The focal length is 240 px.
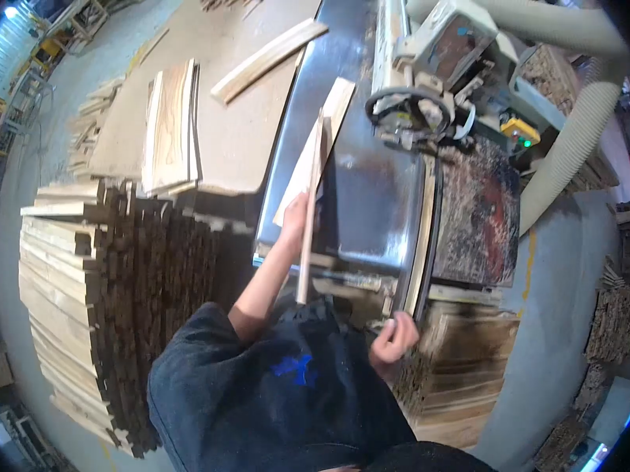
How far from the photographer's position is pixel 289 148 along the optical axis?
0.643 metres

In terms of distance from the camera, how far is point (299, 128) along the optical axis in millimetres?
645

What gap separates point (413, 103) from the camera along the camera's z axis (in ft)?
1.480

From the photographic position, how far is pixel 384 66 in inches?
20.68

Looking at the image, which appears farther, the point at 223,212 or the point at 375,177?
the point at 223,212

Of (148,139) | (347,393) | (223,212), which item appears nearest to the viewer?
(347,393)

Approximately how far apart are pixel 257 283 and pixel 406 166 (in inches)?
20.41

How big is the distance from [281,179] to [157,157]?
1.343ft

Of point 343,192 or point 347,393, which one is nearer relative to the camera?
point 347,393

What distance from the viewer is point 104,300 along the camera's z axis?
42.6cm

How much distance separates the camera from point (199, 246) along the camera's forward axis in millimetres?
1011

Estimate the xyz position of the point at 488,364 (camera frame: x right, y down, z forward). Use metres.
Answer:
(0.866, 0.628, 0.837)

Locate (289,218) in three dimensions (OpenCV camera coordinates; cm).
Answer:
(-5.5, -3.7, 51.1)

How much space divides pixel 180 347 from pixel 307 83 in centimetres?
76.2

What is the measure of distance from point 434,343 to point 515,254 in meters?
0.523

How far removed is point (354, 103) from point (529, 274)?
1.885 metres

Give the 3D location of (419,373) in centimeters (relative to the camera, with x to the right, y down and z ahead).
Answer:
(53.8, 69.5, 100.0)

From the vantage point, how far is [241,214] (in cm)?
139.6

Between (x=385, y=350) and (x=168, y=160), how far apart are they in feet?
2.543

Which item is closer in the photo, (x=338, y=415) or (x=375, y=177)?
(x=338, y=415)

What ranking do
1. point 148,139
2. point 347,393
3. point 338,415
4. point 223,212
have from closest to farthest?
point 338,415 → point 347,393 → point 148,139 → point 223,212

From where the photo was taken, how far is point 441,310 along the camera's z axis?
3.149ft

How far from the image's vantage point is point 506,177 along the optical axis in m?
0.671
